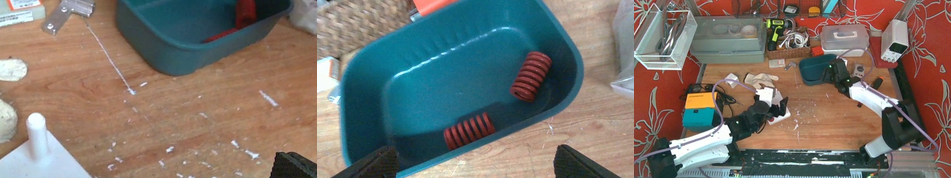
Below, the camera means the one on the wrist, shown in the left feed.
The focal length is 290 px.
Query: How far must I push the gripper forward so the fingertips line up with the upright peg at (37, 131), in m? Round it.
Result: 0.10 meters forward.
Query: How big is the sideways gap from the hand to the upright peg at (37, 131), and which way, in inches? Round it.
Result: Should be 3 inches left.
